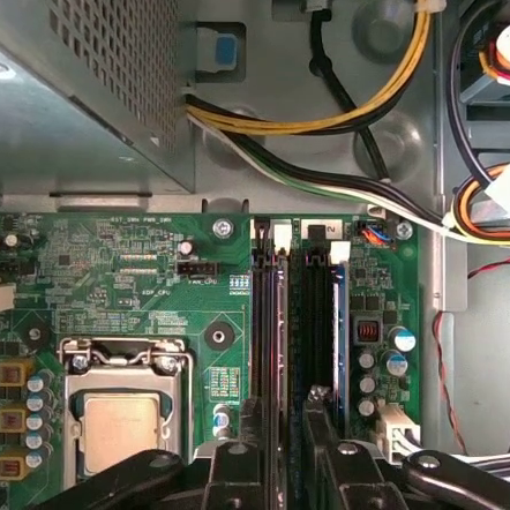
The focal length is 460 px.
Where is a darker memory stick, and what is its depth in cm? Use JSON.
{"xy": [324, 327], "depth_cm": 17.0}
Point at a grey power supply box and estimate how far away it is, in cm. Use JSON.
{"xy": [27, 70], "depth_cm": 5.9}
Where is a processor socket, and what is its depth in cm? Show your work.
Location: (126, 419)
Edge pixels: (81, 433), (159, 433)
Size in the image = 159 - 81 = 78 px
Physical size ≈ 3.1 cm
Depth = focal length · physical size / size in the image = 460 · 3.1 / 78 = 18.3 cm
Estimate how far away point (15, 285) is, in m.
0.186
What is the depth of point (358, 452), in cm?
10.6
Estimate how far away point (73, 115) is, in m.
0.080
